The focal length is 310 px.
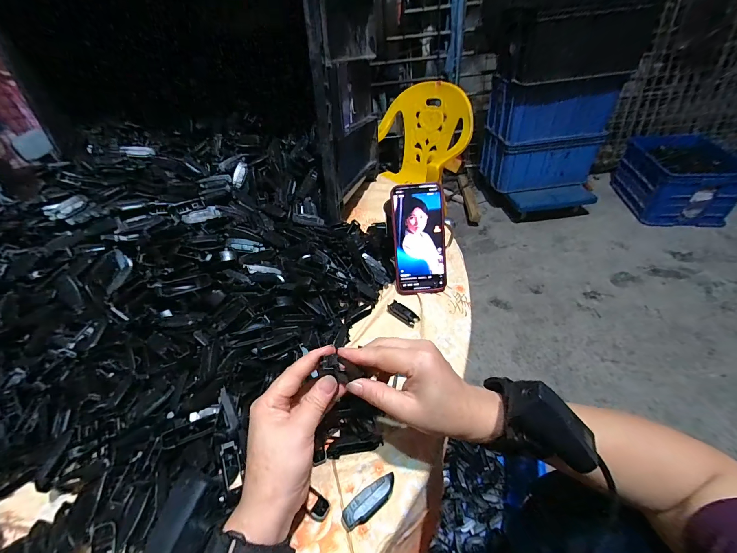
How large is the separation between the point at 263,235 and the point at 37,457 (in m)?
0.335

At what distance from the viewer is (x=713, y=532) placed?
23.1 cm

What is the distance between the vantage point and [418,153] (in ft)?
5.936

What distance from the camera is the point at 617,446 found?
0.283 meters

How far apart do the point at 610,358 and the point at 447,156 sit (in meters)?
1.077

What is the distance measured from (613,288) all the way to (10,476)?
2.096 meters

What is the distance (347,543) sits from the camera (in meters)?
0.270

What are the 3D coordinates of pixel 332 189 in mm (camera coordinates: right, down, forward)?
(-61, -147, 529)

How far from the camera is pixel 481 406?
10.47 inches

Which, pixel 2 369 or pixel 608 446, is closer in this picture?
pixel 608 446

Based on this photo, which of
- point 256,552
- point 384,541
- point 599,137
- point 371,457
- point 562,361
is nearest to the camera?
point 256,552

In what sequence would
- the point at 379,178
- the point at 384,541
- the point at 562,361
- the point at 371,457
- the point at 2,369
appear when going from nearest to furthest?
the point at 384,541 → the point at 371,457 → the point at 2,369 → the point at 379,178 → the point at 562,361

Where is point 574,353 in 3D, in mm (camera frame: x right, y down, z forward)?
(845, 316, 1291)

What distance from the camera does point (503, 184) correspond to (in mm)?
2093

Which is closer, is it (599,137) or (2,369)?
(2,369)

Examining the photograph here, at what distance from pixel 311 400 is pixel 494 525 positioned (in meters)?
0.939

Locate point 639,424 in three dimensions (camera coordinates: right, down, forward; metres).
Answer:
(0.250, 0.136, 0.290)

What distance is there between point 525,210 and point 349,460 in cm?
214.7

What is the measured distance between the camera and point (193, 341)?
14.32 inches

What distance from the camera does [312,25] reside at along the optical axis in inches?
15.96

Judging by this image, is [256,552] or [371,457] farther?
[371,457]

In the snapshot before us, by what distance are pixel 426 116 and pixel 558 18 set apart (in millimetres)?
709

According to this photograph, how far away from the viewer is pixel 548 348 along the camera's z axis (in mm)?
1324
